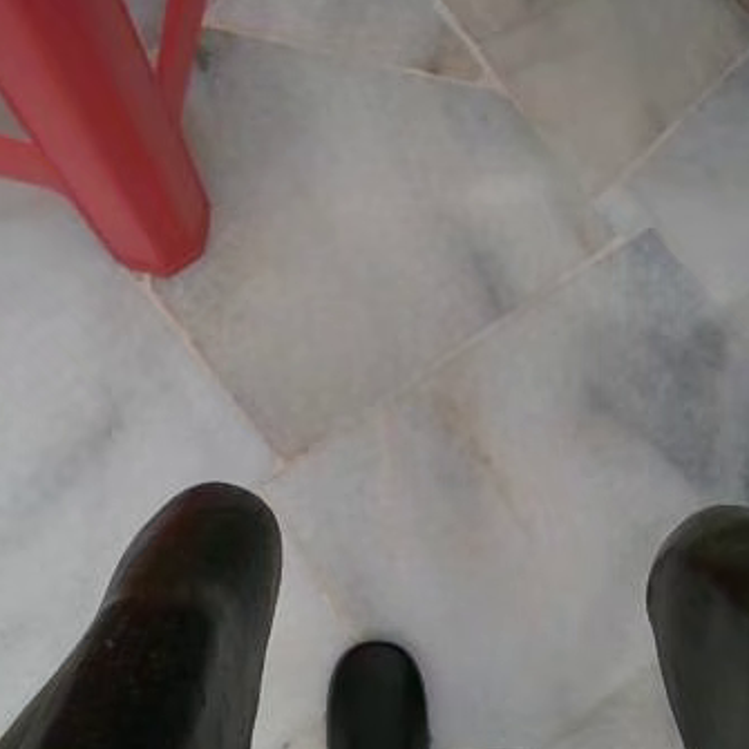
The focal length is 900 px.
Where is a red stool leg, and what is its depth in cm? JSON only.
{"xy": [57, 45], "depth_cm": 43.4}
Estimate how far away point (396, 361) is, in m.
0.666
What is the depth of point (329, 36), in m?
0.693
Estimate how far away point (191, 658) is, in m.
0.070
